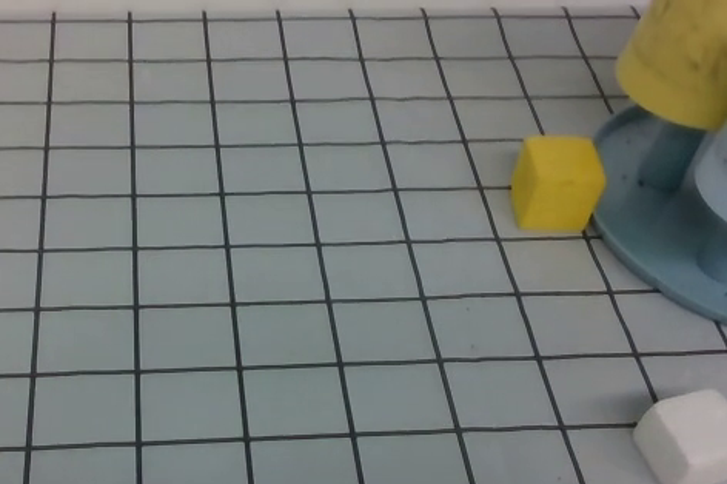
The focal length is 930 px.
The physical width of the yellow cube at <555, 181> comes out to 5.4 cm.
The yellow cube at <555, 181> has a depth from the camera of 53.0 cm.
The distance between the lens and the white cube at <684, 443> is 43.5 cm.
